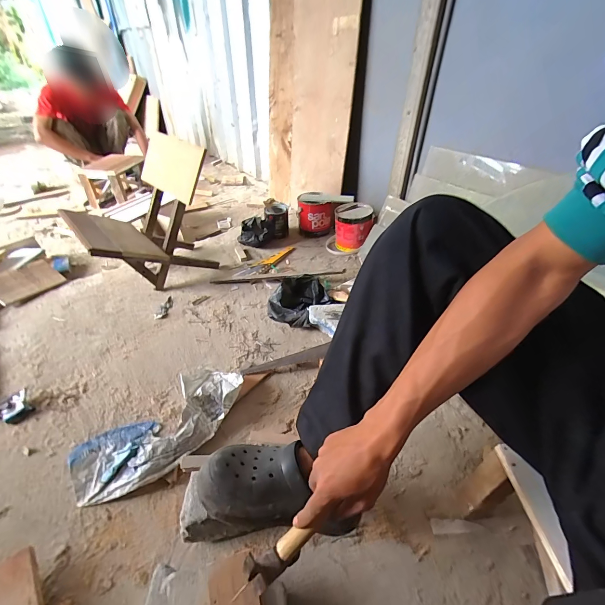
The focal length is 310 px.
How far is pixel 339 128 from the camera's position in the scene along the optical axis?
4.481 ft

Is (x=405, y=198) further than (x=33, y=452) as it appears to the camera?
Yes

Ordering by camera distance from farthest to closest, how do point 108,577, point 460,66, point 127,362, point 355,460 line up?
1. point 460,66
2. point 127,362
3. point 108,577
4. point 355,460

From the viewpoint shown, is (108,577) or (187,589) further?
(108,577)

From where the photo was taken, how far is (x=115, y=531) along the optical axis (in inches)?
22.35

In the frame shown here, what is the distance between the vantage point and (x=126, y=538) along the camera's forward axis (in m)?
0.56

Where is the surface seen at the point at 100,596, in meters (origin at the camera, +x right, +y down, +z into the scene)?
(-0.323, 0.471, 0.501)

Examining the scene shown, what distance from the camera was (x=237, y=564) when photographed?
47.1 centimetres

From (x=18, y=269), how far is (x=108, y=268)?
28.1 cm

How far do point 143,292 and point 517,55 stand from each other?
1.41 metres

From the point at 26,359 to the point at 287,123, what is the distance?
155.0 centimetres

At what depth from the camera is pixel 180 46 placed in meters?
2.08

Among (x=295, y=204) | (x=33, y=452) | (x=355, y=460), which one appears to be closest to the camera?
(x=355, y=460)

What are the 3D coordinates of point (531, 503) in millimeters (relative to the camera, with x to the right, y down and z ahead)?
(302, 265, 412)

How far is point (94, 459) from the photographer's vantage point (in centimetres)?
66.0

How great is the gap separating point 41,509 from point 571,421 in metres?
0.88

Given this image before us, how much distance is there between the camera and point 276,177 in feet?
5.74

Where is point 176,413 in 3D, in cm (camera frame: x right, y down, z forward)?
(-30.2, 26.5, 74.6)

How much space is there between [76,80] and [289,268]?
1.53m

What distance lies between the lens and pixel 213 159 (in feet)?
7.95

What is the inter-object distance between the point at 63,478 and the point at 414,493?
2.324 feet

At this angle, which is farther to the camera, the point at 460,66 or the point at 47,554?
the point at 460,66

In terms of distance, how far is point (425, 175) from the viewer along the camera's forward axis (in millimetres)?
1134
